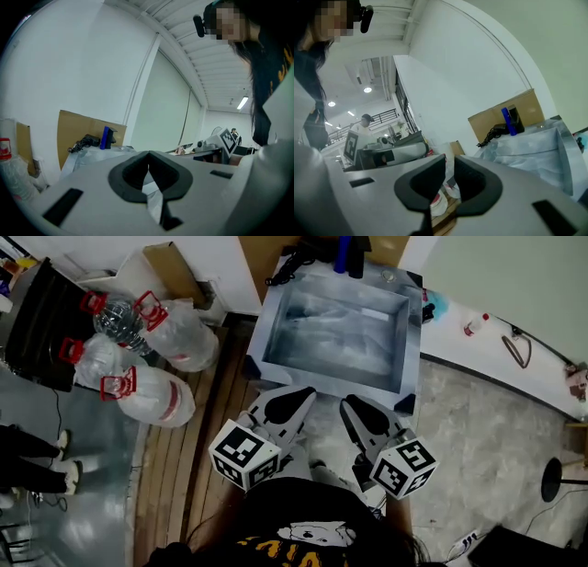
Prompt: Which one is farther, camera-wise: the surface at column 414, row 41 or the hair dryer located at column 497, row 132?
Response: The surface at column 414, row 41.

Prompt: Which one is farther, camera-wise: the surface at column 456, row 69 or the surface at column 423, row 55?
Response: The surface at column 423, row 55.

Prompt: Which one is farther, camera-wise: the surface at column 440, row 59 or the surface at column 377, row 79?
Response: The surface at column 377, row 79.

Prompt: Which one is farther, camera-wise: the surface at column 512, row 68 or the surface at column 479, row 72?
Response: The surface at column 479, row 72.

